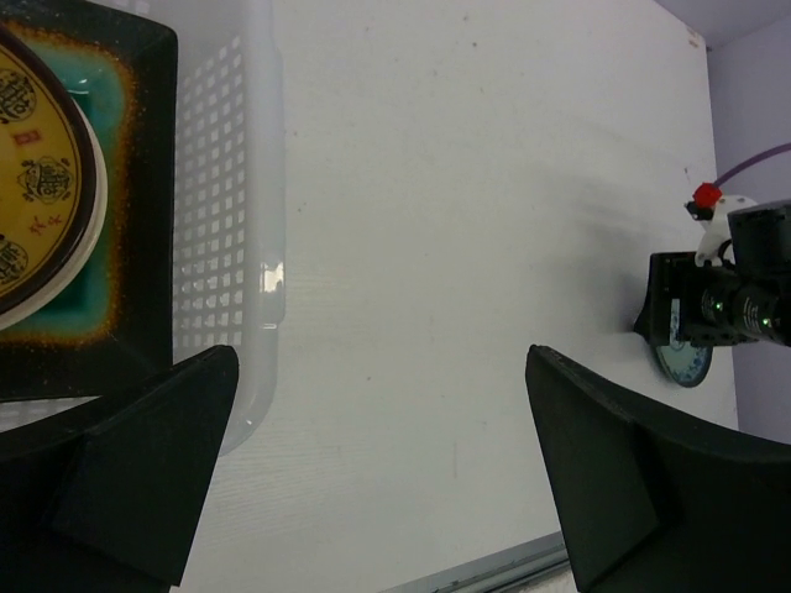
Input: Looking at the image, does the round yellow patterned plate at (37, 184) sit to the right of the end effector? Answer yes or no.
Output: no
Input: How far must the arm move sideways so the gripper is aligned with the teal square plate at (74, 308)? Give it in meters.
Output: left by 0.155 m
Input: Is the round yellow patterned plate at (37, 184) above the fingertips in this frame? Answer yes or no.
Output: yes
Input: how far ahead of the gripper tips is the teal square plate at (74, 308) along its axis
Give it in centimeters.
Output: 6.7 cm
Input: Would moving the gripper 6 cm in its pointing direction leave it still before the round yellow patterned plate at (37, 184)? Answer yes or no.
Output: yes
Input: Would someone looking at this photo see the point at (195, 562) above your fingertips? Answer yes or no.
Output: no
